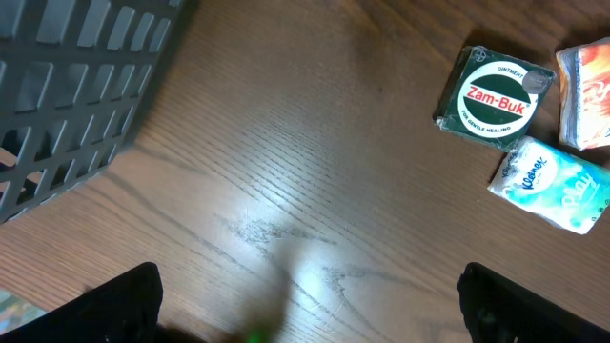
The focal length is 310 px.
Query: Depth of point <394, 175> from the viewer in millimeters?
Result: 278
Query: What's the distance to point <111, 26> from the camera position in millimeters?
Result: 168
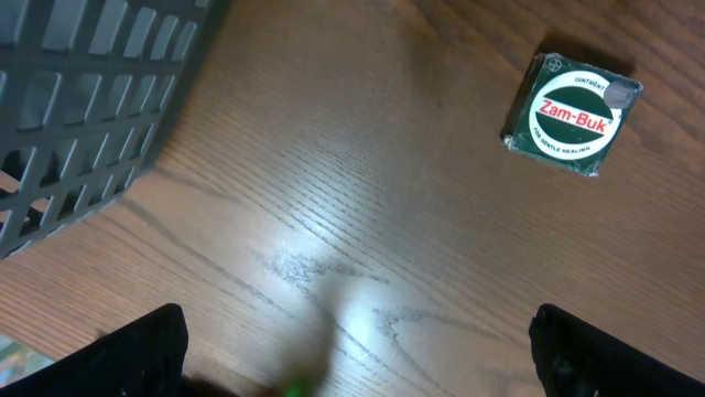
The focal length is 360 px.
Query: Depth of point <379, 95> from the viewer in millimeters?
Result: 266
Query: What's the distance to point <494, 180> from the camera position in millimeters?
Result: 271
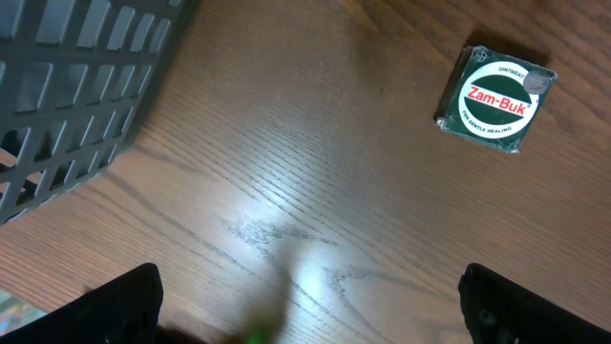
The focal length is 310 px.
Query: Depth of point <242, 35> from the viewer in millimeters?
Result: 265
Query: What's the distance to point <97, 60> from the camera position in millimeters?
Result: 174
